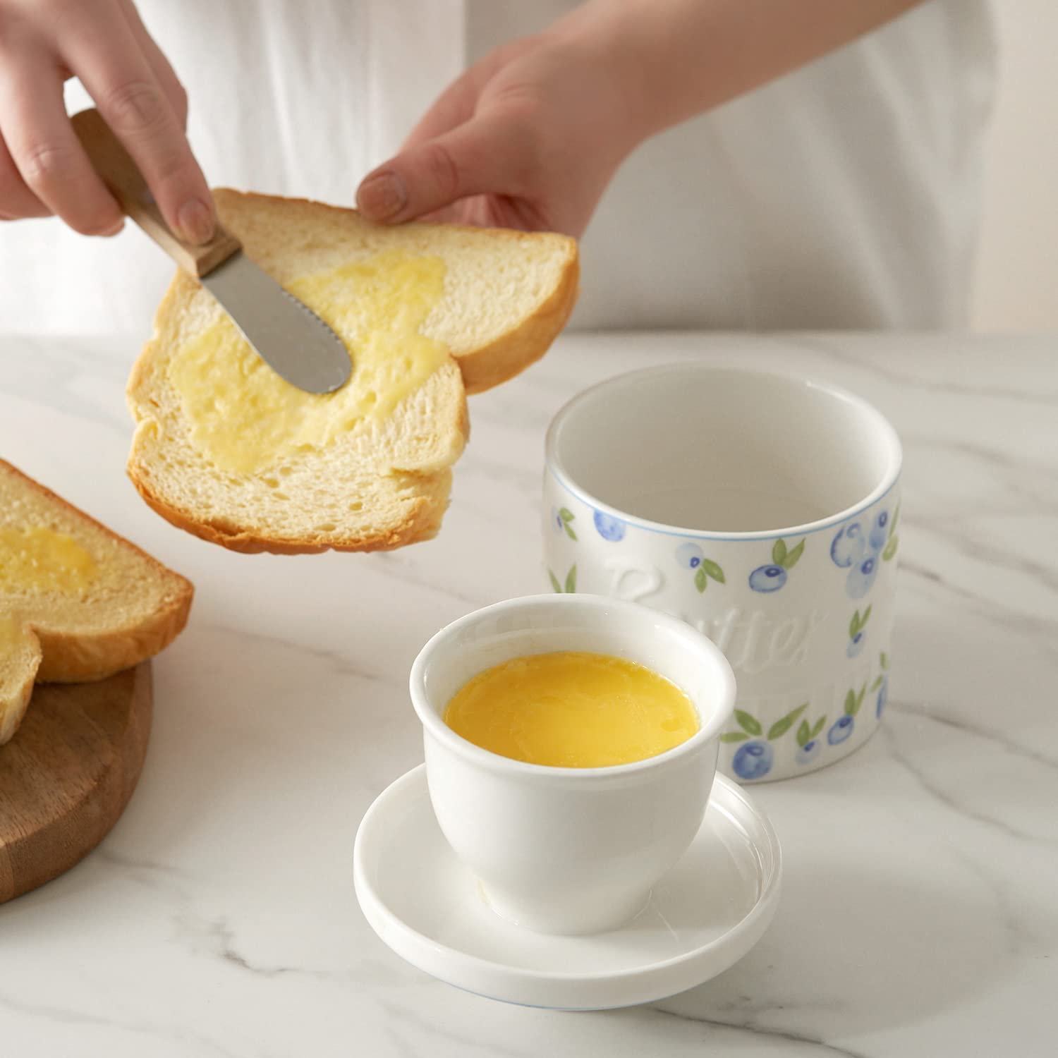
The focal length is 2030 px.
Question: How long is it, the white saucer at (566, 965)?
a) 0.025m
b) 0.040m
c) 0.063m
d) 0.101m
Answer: d)

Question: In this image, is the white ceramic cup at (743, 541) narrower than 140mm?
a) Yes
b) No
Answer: a)

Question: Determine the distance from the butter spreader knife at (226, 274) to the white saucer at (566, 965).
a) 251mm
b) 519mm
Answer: a)

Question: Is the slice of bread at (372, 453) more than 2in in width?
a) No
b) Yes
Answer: b)

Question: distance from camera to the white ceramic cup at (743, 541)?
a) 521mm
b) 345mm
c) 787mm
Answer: a)

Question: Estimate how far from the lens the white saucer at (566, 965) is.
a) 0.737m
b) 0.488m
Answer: b)

